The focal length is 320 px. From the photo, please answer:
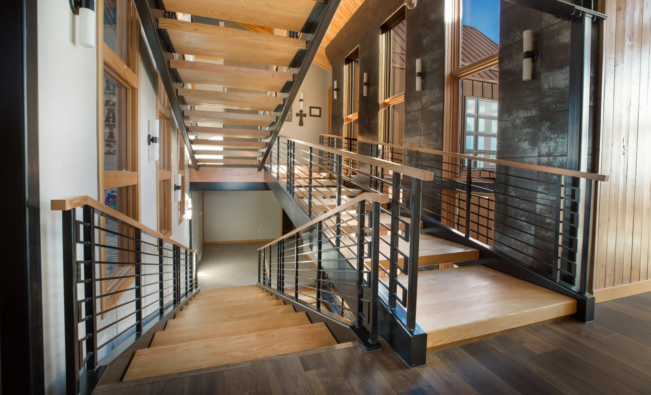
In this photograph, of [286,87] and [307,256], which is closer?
[286,87]

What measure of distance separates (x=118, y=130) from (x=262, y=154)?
2956 mm

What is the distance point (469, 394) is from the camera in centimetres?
152

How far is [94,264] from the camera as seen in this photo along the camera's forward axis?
1505 millimetres

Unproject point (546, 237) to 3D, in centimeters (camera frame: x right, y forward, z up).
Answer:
(197, 288, -36)

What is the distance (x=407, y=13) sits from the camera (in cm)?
540

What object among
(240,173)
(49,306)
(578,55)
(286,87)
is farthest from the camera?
(240,173)

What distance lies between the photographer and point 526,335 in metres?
2.08

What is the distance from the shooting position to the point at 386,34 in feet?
20.7

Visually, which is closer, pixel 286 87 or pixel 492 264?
pixel 492 264

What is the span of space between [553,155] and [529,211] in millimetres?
536

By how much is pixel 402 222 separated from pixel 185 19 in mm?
5525

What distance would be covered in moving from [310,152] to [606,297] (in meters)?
2.96

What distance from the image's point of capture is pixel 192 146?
17.7ft

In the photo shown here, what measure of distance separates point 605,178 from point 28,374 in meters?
3.26

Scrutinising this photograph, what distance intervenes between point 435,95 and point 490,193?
1582mm

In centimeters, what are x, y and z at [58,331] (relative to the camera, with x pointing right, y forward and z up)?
(-126, 152, -63)

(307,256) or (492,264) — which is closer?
(492,264)

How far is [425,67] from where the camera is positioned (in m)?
4.88

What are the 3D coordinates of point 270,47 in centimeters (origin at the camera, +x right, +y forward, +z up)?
(-51, 300, 139)

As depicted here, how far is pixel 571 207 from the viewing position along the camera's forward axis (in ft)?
8.24

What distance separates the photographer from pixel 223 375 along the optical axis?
5.31 ft

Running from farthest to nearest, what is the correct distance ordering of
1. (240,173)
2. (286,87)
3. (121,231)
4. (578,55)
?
(240,173) > (286,87) > (121,231) > (578,55)
